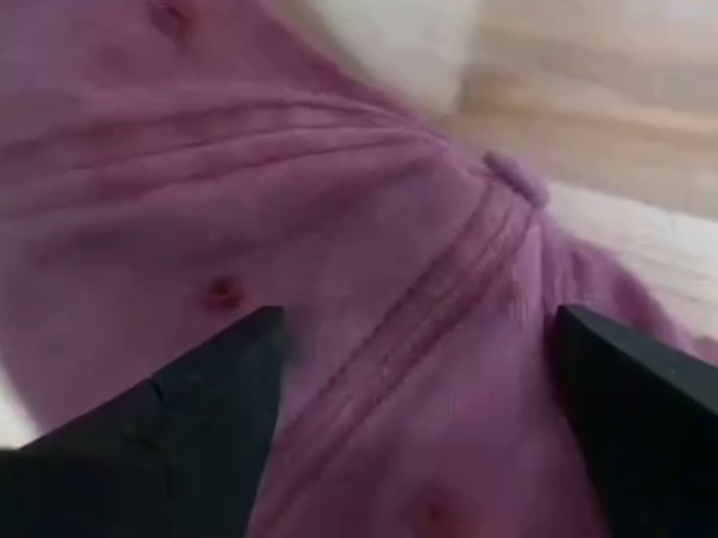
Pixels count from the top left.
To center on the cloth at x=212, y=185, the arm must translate left.
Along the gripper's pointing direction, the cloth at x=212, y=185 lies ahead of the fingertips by 0.034 m.
